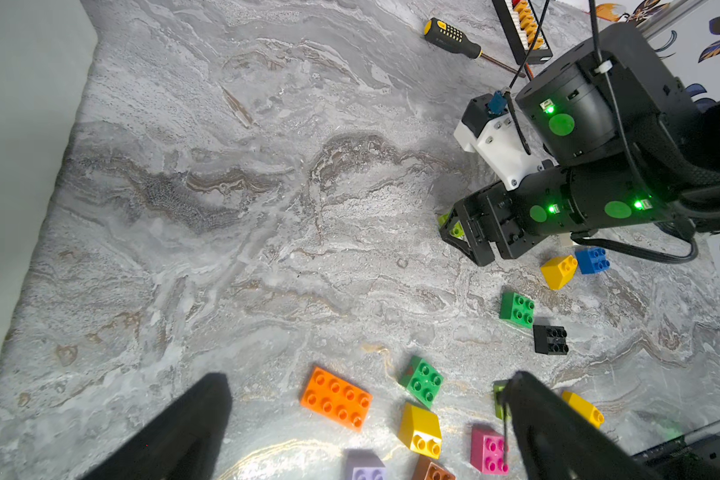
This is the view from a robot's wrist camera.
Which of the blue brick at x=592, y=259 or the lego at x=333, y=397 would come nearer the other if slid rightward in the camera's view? The lego.
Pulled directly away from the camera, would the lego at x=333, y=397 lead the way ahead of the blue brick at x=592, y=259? No.
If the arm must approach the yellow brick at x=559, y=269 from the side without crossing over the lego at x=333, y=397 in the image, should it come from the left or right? Right.
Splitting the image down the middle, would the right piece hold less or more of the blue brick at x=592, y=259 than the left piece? More.
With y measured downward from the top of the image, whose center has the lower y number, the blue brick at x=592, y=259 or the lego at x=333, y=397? The blue brick.
